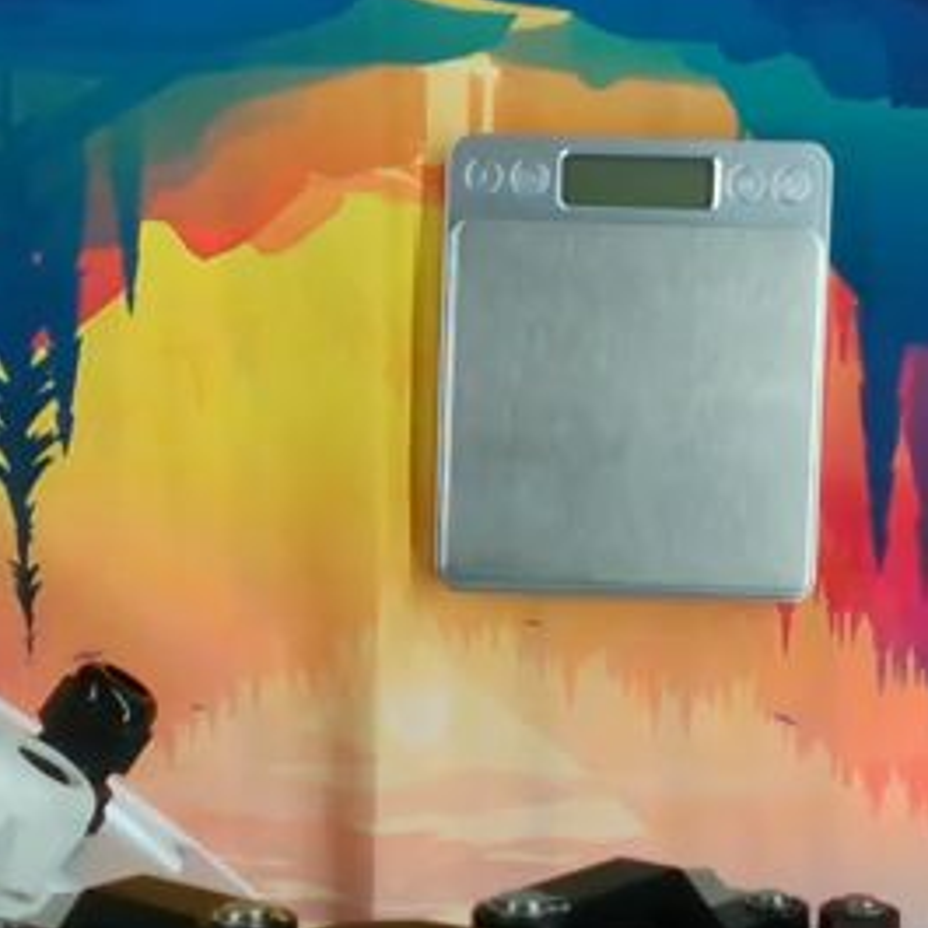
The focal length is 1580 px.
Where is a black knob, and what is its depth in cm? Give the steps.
Position in the image: (96, 716)
Edge pixels: (39, 711), (130, 764)
Apparent span = √((130 − 39)² + (764 − 711)²) = 105 px
Actual span ≈ 2.5 cm
Depth = focal length × actual span ÷ apparent span = 1580 × 2.5 ÷ 105 = 37.6 cm
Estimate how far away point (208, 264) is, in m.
0.455
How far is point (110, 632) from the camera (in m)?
0.459
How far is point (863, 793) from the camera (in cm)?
46.8
